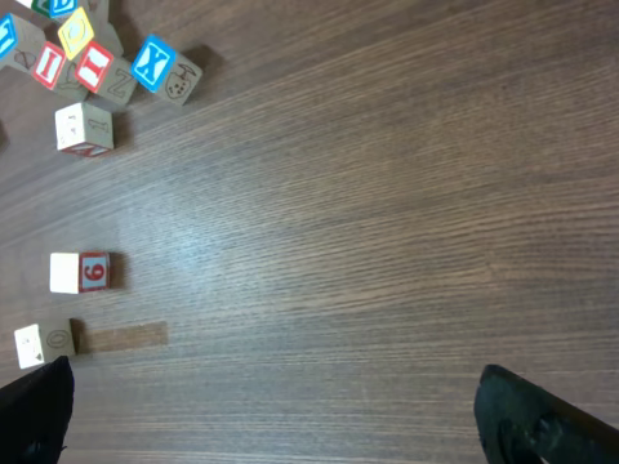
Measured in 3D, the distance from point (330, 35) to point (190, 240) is 16.2 cm.
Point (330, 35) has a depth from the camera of 25.7 cm.
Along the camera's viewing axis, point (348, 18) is 25.3 cm out.
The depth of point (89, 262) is 29.5 cm.
